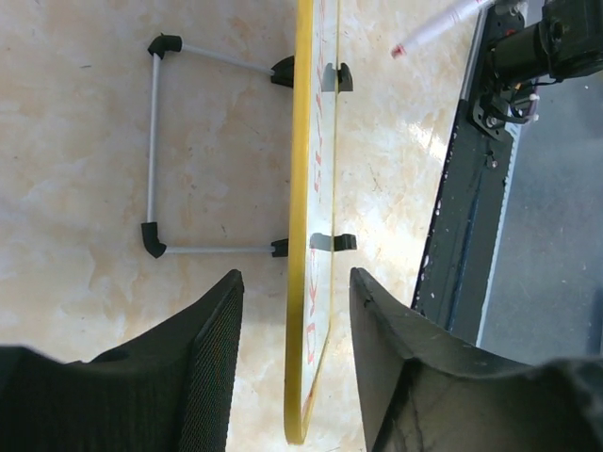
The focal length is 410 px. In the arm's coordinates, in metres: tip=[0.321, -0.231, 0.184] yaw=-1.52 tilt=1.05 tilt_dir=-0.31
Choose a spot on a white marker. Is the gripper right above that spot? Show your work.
White marker: at (447, 23)
Where the gripper would land: (296, 279)
Offset right in the picture ~ 0.080 m
Offset up in the picture ~ 0.121 m
Picture right, in the arm's axes = (cos(yaw), sin(yaw)) = (cos(-1.52), sin(-1.52)) = (0.051, -0.999)
Picture up, in the arm's axes = (-sin(yaw), cos(yaw)) = (0.999, 0.051)
Move = offset right * picture right + offset up * picture up = 0.080 * (0.051, -0.999) + 0.121 * (0.999, 0.051) = (0.125, -0.074) m
New position = tip + move = (0.321, -0.231) + (0.125, -0.074) = (0.446, -0.305) m
Length of the move = sqrt(0.125**2 + (-0.074)**2) = 0.145 m
Lined up (within 0.02 m)? 0.145 >= 0.02, so no
